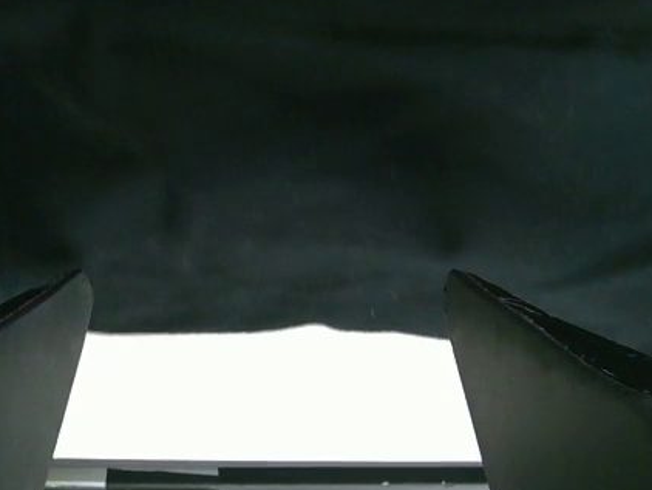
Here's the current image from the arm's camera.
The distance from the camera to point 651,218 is seventeen centimetres.
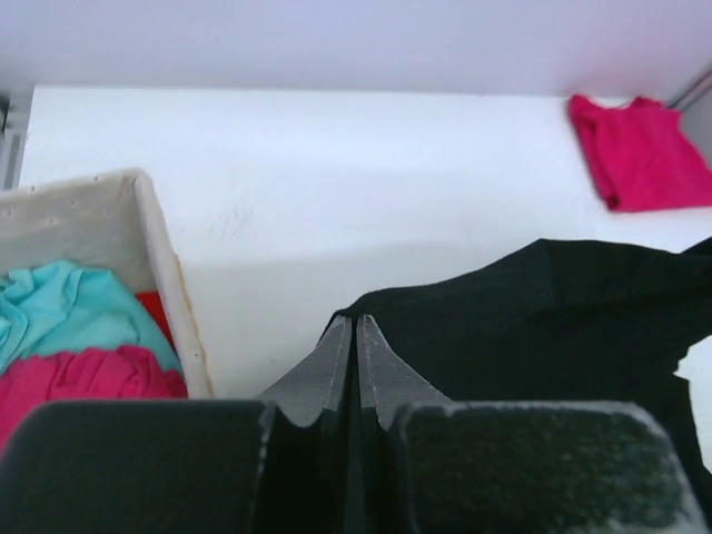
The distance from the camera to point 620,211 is seventy centimetres.
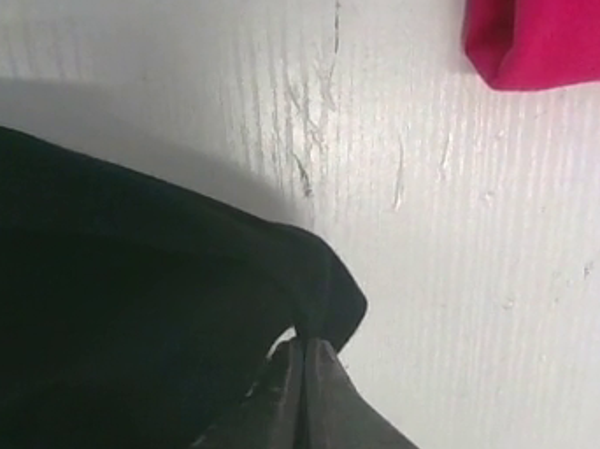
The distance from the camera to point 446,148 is twenty-one centimetres.
